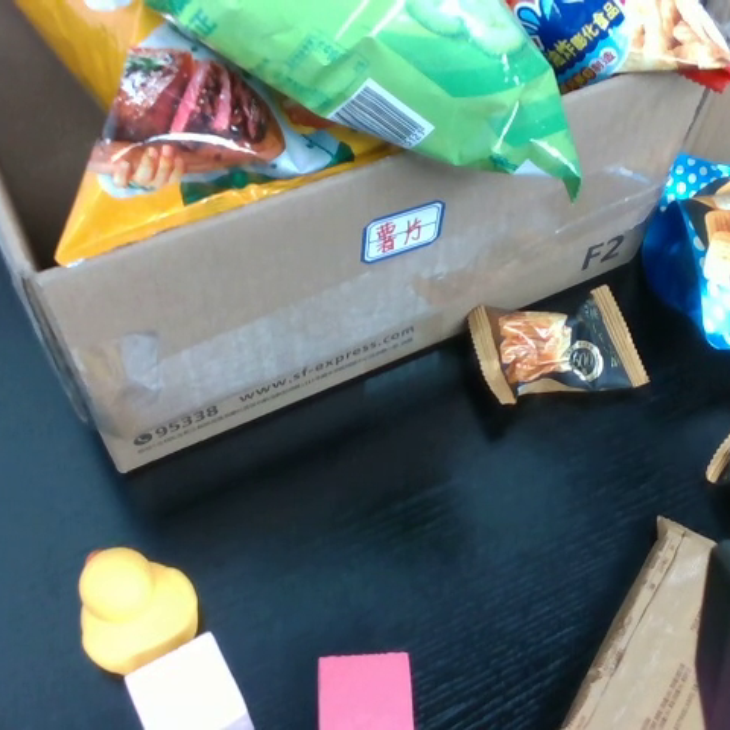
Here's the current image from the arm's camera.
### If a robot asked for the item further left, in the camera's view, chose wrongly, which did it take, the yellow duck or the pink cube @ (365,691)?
The pink cube

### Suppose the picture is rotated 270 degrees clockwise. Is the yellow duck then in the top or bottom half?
Bottom

